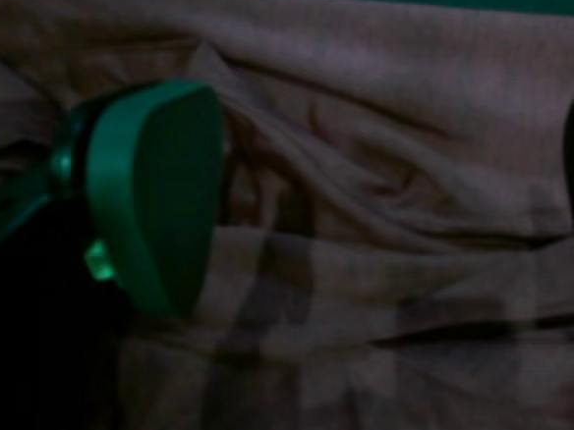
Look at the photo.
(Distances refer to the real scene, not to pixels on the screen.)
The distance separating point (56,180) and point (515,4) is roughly 15.8 centimetres.
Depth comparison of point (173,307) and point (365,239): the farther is point (365,239).
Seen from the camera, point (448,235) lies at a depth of 17.8 centimetres.
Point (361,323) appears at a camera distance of 18.7 centimetres.
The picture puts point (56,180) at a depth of 7.1 centimetres.
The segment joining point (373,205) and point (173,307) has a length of 11.4 centimetres.
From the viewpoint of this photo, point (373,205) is 18.6 centimetres away.
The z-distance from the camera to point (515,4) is 16.9 centimetres.
